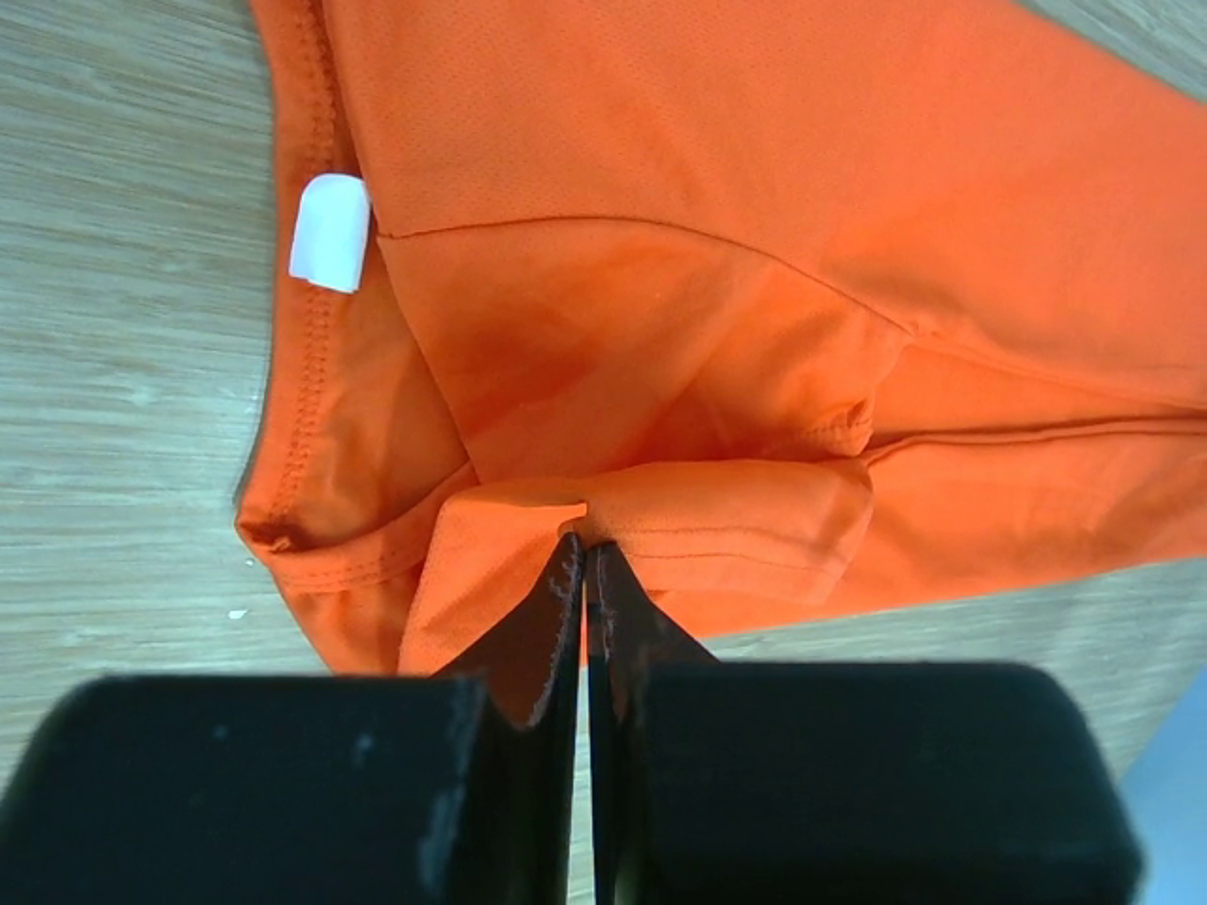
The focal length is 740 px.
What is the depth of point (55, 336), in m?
0.164
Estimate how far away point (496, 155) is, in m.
0.183
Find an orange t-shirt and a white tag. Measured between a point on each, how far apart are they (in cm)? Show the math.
Orange t-shirt: pixel (798, 300), depth: about 23.8 cm
White tag: pixel (332, 212), depth: about 17.1 cm
Offset across the image: about 12.6 cm
Depth offset = 23.8 - 17.1 = 6.7 cm
Straight-line distance = sqrt(offset across the image^2 + depth offset^2) = sqrt(12.6^2 + 6.7^2) = 14.3 cm
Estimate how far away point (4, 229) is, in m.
0.152
